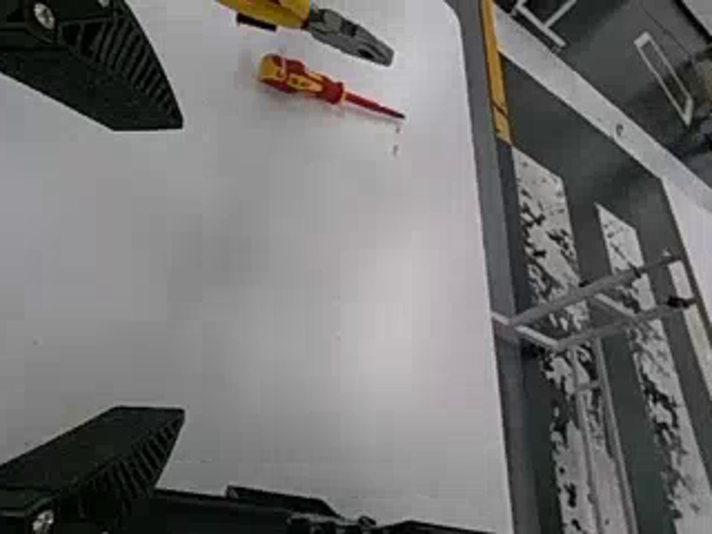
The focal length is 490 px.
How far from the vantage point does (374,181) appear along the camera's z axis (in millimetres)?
528

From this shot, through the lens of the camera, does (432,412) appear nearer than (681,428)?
Yes

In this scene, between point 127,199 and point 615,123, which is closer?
point 127,199

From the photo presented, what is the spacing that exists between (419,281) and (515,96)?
258.7 cm

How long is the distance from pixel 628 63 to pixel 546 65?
200.7 cm

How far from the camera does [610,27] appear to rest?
484.8 cm

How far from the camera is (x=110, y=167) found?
0.360 meters

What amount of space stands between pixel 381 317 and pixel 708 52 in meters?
9.560

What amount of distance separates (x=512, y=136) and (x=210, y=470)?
8.226 ft

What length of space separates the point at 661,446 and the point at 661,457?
0.058 m

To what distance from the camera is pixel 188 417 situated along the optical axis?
1.041 ft

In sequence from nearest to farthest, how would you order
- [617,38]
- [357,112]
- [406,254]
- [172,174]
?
1. [172,174]
2. [406,254]
3. [357,112]
4. [617,38]

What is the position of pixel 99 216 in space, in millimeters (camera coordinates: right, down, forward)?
(-181, -35, 340)

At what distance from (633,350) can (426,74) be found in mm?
2108

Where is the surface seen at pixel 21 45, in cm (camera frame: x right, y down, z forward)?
(-8.1, -5.4, 11.6)

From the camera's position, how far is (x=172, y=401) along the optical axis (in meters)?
0.316

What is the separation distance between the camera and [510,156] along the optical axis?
2386 millimetres

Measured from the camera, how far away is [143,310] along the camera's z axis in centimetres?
33.0

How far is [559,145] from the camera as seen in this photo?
2.796 meters

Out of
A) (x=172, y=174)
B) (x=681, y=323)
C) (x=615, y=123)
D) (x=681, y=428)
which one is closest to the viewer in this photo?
(x=172, y=174)

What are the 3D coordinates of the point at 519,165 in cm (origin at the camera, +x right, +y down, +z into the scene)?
(81.9, -50.8, 240.7)

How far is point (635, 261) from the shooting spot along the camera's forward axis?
2736 millimetres
